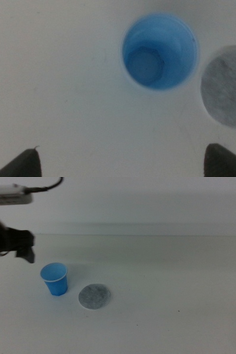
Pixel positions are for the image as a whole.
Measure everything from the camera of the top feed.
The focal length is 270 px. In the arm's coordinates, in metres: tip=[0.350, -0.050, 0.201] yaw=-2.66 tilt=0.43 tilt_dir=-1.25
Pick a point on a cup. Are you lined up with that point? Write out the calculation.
Cup: pixel (160, 51)
Spot straight below the gripper: (109, 129)
Offset right in the image ~ 0.061 m
Offset up in the image ~ 0.086 m
Image right, in the arm's axes = (cos(yaw), sin(yaw)) = (cos(-2.66), sin(-2.66)) = (-0.886, -0.463)
Image up, in the arm's axes = (-sin(yaw), cos(yaw)) = (0.463, -0.886)
Move = offset right * image right + offset up * image up = 0.061 * (-0.886, -0.463) + 0.086 * (0.463, -0.886) = (-0.014, -0.104) m
New position = tip + move = (0.350, -0.050) + (-0.014, -0.104) = (0.336, -0.154) m
Length of the move = sqrt((-0.014)**2 + (-0.104)**2) = 0.105 m
Lined up (within 0.02 m)? 0.105 >= 0.02, so no
